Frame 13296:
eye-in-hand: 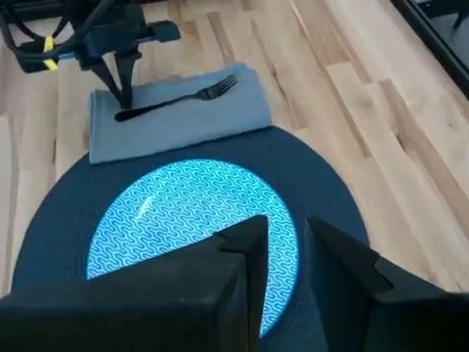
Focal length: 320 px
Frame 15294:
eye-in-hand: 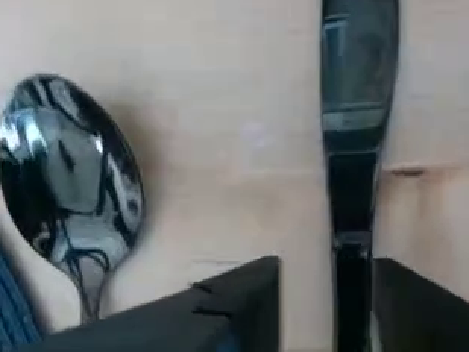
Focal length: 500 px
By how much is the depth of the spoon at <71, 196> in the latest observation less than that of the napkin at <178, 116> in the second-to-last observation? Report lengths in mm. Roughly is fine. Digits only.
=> 308
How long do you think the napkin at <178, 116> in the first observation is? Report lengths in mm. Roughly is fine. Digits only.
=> 241
